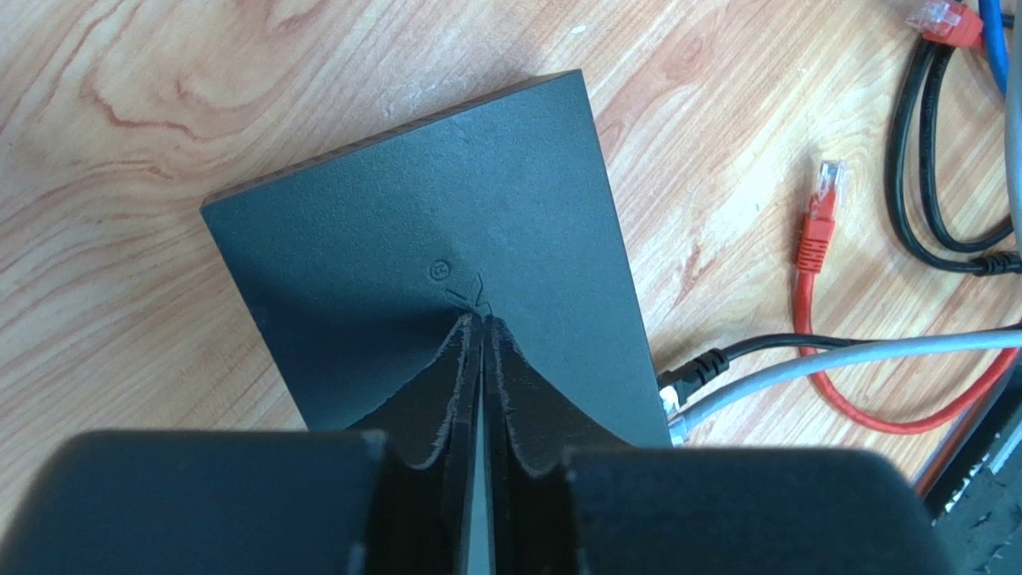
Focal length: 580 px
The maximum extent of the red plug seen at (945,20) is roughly 29 millimetres.
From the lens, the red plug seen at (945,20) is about 212 millimetres away.
